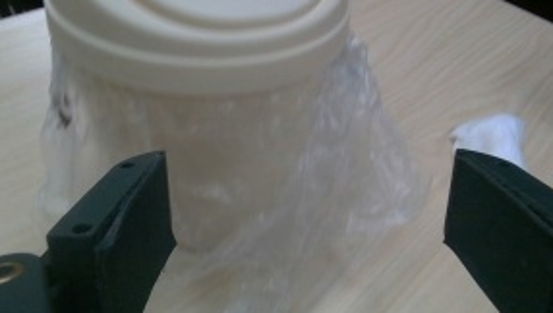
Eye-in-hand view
Q: For this image, determine the depth of point 279,72. Tell me briefly.
A: 16.0 centimetres, roughly.
Q: Quick one: depth of point 109,76? Tell me briefly.
A: 15.4 centimetres or so.
Q: From the camera, how far is point 109,203? Tell me briefly.
A: 7.5 centimetres, roughly.
Q: Please report the distance between the lens and point 320,265. Tell me briefly.
A: About 25.1 centimetres from the camera.
Q: Estimate the distance from the camera to point 238,143. Answer in a sentence.
A: Point 238,143 sits about 17.5 centimetres away.
Q: Which object lies further away from the lens, point 171,53 or point 468,53? Answer in a sentence.
A: It would be point 468,53.
Q: Length of the straight line joining point 171,53 and point 238,143? Tell me briefly.
A: About 4.8 centimetres apart.
